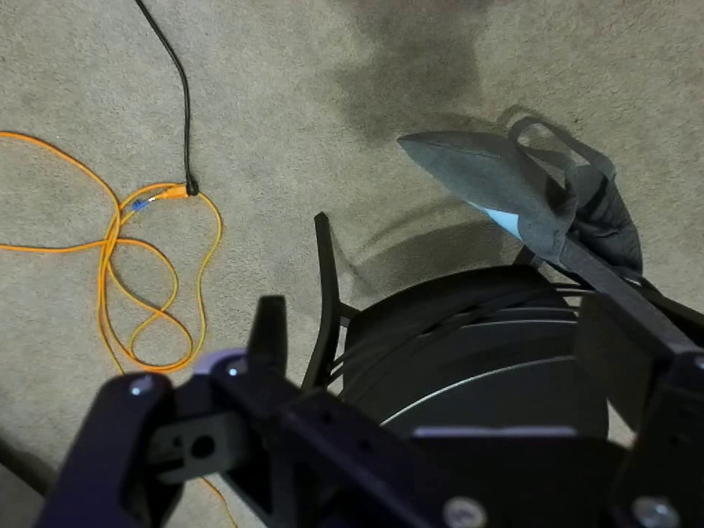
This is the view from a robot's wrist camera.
**Question:** How far does the camera sit from the surface at (x=484, y=97) (m)? Return JSON.
**Answer:** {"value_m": 1.21}

**Question:** In terms of depth, which comes first from the camera: the surface at (x=572, y=42) or the surface at (x=160, y=320)? Return JSON.
**Answer:** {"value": "surface at (x=572, y=42)"}

**Question:** Give me the depth of the surface at (x=80, y=90). [m] Return JSON.
**Answer:** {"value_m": 1.16}

**Question:** How far does the surface at (x=343, y=255) lie from the point of view of this shot (m)? Return JSON.
**Answer:** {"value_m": 1.35}

**Question:** I want to know how far the surface at (x=129, y=263) is from the camera. [m] Return JSON.
**Answer:** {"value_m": 1.31}

